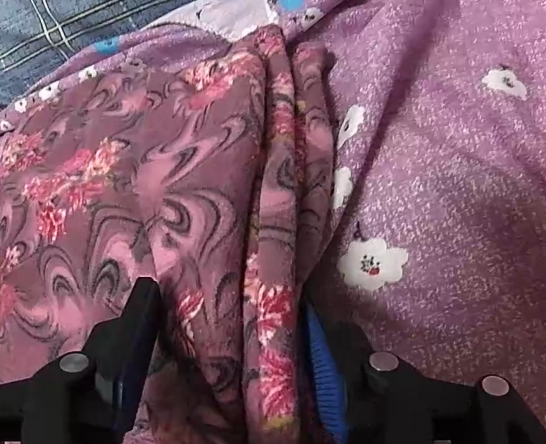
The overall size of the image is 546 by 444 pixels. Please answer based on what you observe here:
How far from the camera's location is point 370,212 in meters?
0.15

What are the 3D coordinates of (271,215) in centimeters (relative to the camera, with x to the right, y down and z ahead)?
(0.0, -0.2, 12.6)

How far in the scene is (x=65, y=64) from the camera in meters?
0.29

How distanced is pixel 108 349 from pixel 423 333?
0.313 feet

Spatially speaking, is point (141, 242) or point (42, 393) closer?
point (42, 393)

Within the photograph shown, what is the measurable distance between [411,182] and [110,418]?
0.421ft

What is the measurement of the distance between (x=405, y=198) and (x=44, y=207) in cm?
16.0

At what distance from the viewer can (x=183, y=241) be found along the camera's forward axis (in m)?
0.13

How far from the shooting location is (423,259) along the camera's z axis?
13.1cm

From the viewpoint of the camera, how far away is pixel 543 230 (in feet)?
0.36

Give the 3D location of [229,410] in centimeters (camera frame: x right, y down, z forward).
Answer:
(-1.1, 5.5, 10.5)

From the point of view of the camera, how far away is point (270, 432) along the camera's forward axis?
3.83 inches

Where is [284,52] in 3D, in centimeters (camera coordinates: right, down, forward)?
(0.8, -9.0, 19.7)

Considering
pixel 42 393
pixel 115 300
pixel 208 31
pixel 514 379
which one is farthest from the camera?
pixel 208 31

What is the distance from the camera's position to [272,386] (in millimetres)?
99

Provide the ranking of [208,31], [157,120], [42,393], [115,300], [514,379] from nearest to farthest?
[42,393], [514,379], [115,300], [157,120], [208,31]

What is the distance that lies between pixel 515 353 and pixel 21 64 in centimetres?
44.0

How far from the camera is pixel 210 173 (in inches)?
5.35

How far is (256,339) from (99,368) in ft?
0.15

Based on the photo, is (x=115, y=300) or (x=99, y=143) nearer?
(x=115, y=300)

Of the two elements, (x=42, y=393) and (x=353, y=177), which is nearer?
(x=42, y=393)

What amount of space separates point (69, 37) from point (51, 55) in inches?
1.16

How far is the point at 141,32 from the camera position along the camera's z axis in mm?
258
